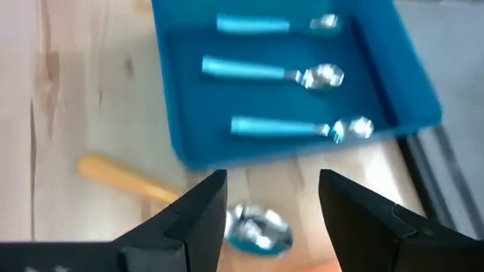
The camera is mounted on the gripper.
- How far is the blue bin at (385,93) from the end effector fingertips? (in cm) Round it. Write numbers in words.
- Twenty-seven centimetres.
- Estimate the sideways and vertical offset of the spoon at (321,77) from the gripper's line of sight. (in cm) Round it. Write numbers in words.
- Six centimetres right and one centimetre up.
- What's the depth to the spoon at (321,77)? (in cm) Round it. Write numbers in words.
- Thirty-one centimetres.
